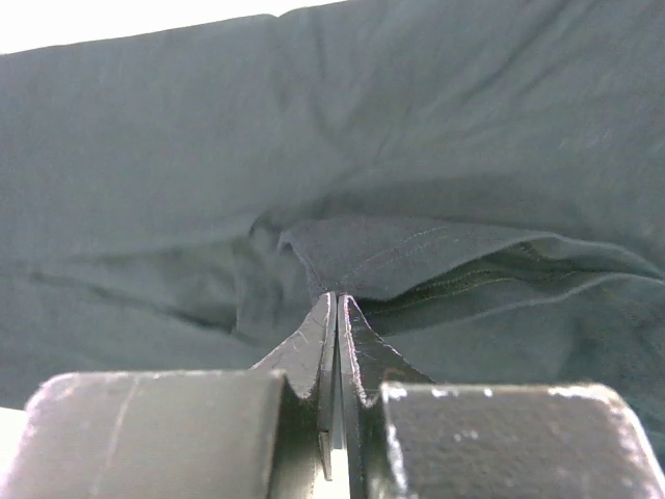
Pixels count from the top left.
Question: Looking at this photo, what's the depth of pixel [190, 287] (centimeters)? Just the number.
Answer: 25.8

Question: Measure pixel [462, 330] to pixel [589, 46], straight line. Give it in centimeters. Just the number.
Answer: 14.7

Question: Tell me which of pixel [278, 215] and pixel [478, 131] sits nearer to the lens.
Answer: pixel [478, 131]

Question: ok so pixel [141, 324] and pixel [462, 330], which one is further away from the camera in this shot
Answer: pixel [141, 324]

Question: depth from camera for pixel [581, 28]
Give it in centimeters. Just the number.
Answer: 18.4

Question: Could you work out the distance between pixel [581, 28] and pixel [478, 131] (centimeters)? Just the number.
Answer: 6.2

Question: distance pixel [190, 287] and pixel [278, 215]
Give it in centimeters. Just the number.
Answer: 7.7

